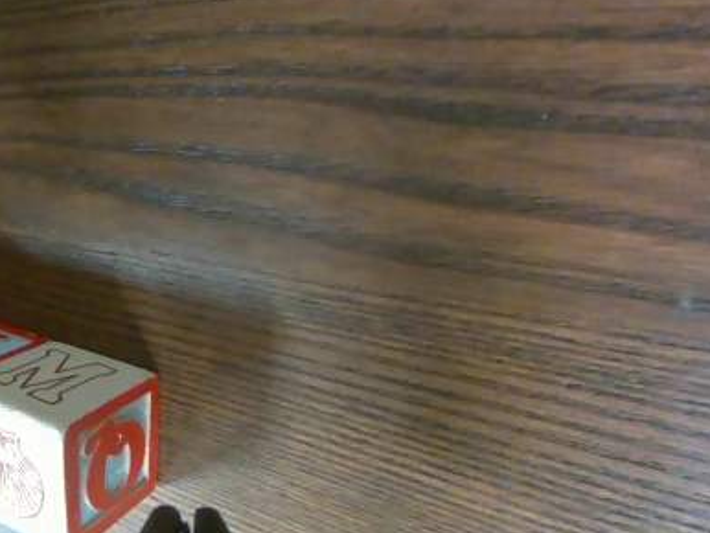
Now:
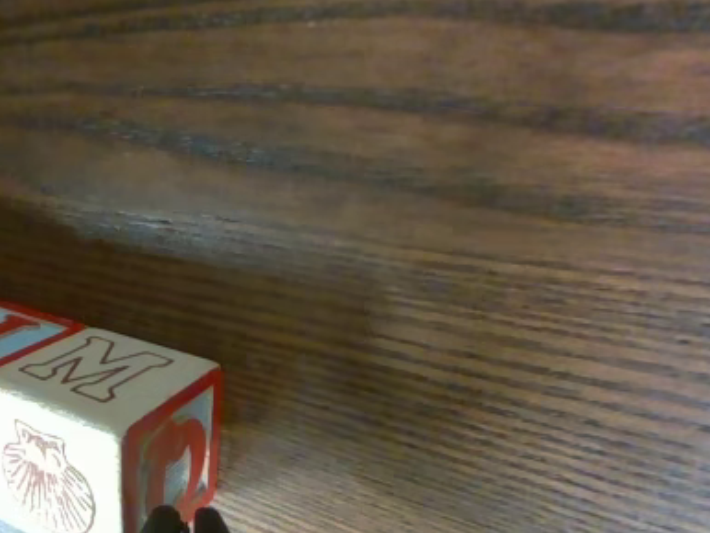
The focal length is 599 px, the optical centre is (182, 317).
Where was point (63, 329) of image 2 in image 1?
[28, 342]
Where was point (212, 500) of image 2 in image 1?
[153, 491]
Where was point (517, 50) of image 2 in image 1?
[371, 129]
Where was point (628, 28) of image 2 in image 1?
[445, 118]
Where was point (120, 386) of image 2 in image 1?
[68, 392]
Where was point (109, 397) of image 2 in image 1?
[57, 401]
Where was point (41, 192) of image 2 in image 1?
[11, 224]
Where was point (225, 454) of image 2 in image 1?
[164, 452]
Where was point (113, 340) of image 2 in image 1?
[69, 353]
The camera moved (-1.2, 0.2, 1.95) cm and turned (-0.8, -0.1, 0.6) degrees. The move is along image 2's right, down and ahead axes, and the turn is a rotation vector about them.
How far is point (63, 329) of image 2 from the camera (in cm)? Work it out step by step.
Same point in image 1: (28, 342)
Lens distortion: small
Without the rotation = (28, 342) rotated by (0.8, 0.1, -0.6) degrees = (29, 335)
Shift in x = 29 − 63 = -34 px
Pixels from centre = 29 − 182 = -153 px
Depth = (focal length × move right − pixels from centre × move ahead) / shift = (599 × (-1.2) − (-153) × 1.95) / (-34) = (-718.8 − (-298.35)) / (-34) = -420.45 / (-34) = 12.4 cm
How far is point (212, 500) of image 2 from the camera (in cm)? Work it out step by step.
Same point in image 1: (153, 491)
Lens distortion: small
Without the rotation = (153, 491) rotated by (0.8, 0.1, -0.6) degrees = (156, 482)
Shift in x = 156 − 212 = -56 px
Pixels from centre = 156 − 182 = -26 px
Depth = (focal length × move right − pixels from centre × move ahead) / shift = (599 × (-1.2) − (-26) × 1.95) / (-56) = (-718.8 − (-50.7)) / (-56) = -668.1 / (-56) = 11.9 cm
